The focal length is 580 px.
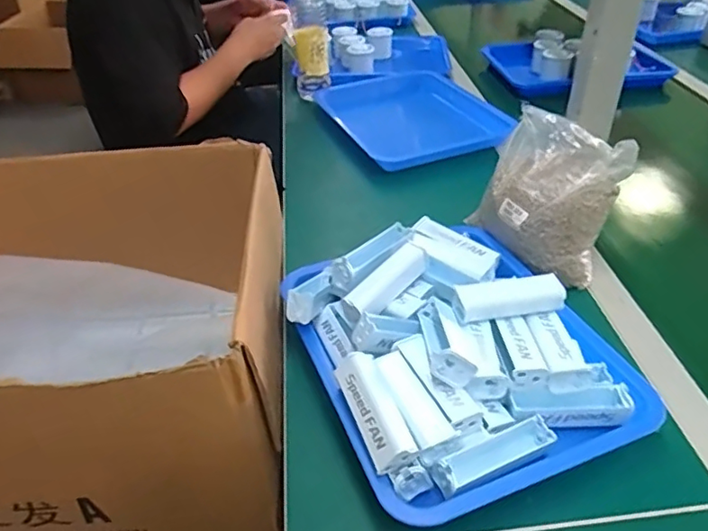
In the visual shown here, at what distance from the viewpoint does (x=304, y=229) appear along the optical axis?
93.1cm

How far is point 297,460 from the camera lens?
499 mm

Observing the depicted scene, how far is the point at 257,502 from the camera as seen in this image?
2.067ft

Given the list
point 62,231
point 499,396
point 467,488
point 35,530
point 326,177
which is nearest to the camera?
point 467,488

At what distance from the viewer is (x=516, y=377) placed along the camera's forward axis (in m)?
0.500

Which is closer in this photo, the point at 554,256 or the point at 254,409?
the point at 254,409

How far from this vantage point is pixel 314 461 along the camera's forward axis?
1.620ft

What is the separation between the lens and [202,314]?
88.5 centimetres

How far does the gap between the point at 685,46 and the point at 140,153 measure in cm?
129.4

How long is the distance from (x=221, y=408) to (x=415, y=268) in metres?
0.231

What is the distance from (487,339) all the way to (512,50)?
0.938m

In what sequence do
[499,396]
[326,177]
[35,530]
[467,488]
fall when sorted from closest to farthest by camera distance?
[467,488]
[499,396]
[35,530]
[326,177]

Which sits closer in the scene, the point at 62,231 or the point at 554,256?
the point at 554,256

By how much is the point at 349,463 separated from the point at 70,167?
543 millimetres

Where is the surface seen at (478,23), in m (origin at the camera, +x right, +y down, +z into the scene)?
(0.571, -1.107, 2.649)

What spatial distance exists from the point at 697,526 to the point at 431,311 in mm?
273

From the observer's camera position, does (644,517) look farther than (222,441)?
No

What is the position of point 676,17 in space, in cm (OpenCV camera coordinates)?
(78.8, -60.7, 141.6)

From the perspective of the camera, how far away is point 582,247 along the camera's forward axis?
0.641 m

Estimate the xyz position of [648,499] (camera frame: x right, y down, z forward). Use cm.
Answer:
(23.3, 18.5, 45.9)

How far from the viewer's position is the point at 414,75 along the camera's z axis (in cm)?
115.8

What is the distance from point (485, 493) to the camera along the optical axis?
17.18 inches

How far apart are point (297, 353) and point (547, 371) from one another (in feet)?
0.774
